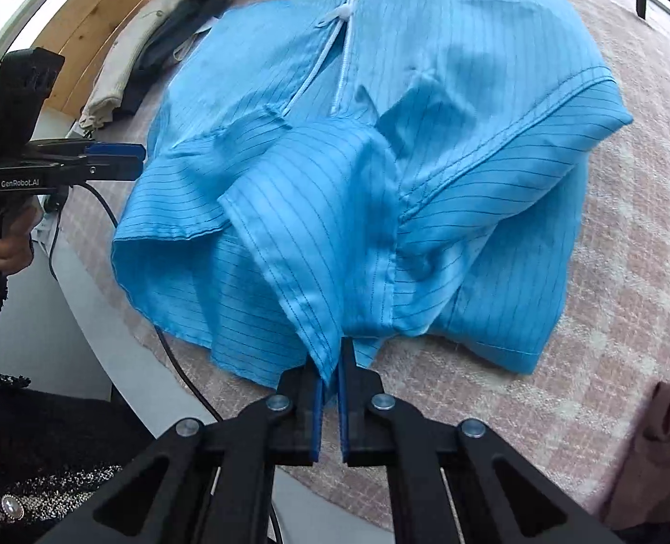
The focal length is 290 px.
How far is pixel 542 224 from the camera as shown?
0.106 m

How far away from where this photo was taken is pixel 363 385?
0.287 ft

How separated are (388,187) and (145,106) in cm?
39.3

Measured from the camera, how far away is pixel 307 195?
0.293ft

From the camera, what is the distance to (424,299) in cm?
11.6

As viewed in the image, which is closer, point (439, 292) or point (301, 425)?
point (301, 425)

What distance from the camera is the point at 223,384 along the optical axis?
0.194 m

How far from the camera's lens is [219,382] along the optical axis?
0.642 ft

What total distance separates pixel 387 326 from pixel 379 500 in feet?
0.394

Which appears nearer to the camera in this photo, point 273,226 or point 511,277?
point 273,226

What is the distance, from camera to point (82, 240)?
30.8 cm

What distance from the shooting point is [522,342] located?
11.0 cm

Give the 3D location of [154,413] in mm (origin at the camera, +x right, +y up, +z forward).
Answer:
(-167, -133, 212)

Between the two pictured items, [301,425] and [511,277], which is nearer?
[301,425]

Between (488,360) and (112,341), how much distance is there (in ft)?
1.115

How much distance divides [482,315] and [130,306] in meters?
0.292

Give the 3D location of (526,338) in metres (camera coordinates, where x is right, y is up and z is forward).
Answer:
(0.086, -0.030, 0.109)
